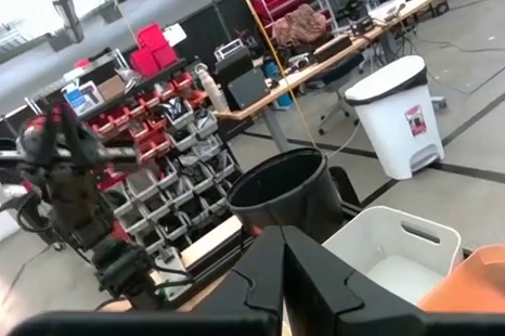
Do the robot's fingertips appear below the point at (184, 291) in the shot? no
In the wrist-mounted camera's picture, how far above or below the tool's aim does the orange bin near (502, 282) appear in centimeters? down by 16.2
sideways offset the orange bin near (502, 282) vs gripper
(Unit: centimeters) right by 24.6
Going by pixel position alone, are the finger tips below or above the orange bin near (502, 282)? above
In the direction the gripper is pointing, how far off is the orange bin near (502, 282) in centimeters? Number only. 19.2
